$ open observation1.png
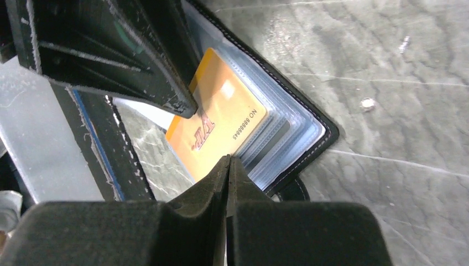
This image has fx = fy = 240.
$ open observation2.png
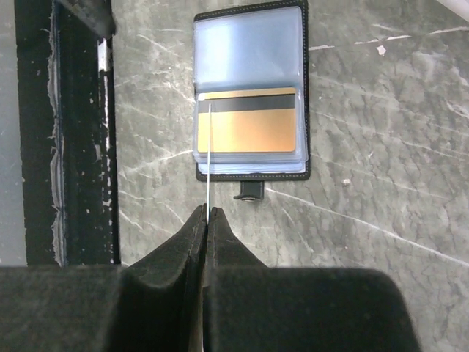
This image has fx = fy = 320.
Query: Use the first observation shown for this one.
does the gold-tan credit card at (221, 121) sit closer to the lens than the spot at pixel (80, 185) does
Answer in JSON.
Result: {"estimate": true}
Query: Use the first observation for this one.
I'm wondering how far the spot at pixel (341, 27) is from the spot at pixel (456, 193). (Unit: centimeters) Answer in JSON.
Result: {"estimate_cm": 9.4}
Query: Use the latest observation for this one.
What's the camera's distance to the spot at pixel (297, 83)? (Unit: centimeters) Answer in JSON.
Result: {"estimate_cm": 26.8}
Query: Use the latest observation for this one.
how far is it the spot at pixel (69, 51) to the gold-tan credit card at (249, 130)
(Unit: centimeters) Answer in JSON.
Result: {"estimate_cm": 22.4}
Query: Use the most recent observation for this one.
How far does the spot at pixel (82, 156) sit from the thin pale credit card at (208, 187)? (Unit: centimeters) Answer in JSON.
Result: {"estimate_cm": 14.8}
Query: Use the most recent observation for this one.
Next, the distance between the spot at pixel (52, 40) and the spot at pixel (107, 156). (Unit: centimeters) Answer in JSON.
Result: {"estimate_cm": 14.5}
